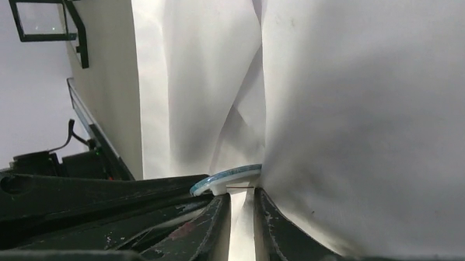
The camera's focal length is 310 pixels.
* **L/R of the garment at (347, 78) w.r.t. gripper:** Right
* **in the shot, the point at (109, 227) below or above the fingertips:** Below
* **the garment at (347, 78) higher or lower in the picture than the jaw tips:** Higher
